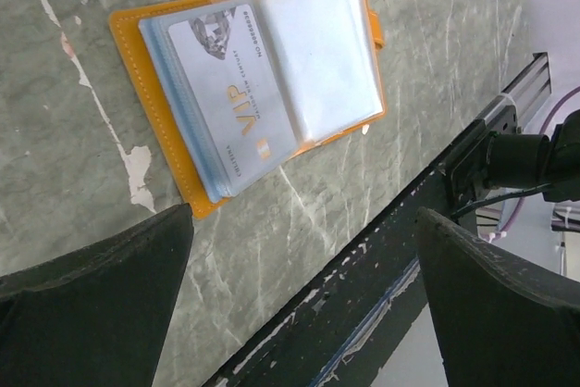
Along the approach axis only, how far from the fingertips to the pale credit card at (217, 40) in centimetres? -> 9.5 centimetres ahead.
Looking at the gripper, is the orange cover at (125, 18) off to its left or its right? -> That's left.
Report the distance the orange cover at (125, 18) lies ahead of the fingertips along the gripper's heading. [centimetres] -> 7.9 centimetres from the fingertips.
